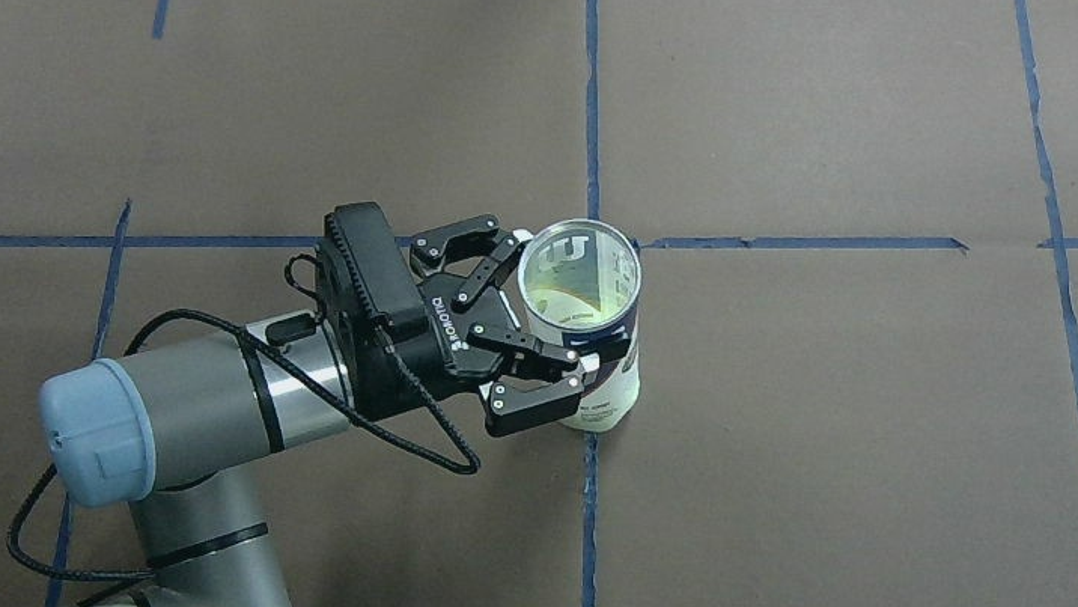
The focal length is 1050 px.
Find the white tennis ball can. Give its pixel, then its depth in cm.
(581, 279), 74.0 cm
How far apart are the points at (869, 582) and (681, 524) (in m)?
0.148
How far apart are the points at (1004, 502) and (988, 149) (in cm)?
31.8
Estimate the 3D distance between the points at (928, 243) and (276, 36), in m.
0.618
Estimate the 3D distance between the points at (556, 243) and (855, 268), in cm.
31.4
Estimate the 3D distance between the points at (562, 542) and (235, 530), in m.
0.251
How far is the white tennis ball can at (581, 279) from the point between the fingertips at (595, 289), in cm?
5.6
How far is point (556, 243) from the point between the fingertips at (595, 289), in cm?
4.1
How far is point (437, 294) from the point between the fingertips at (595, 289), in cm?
10.4
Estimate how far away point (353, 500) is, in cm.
81.9
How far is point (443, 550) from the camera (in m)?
0.804
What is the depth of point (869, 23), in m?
0.981
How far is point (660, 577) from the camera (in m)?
0.798
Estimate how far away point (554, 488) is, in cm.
82.2
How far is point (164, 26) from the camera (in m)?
0.974
